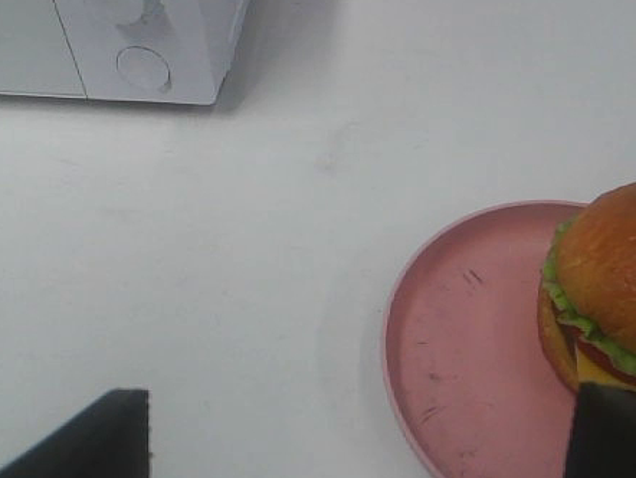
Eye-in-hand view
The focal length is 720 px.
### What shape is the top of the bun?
The top of the bun is a rounded dome.

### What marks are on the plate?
The plate has a few small dark scuff marks on it.

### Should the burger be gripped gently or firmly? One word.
Gently

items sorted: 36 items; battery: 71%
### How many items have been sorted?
36 items

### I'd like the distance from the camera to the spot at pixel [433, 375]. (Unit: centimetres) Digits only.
38.3

